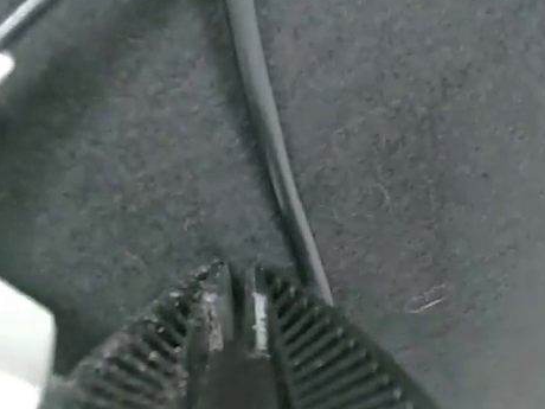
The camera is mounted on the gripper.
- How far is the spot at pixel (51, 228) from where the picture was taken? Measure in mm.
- Depth: 97 mm.
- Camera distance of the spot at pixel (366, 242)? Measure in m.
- 0.12 m, roughly.
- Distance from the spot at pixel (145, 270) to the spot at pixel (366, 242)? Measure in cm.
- Roughly 5 cm.
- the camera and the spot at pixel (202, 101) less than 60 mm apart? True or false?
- False.
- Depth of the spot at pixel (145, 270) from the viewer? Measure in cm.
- It's about 11 cm away.
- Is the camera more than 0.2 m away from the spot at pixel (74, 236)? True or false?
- False.
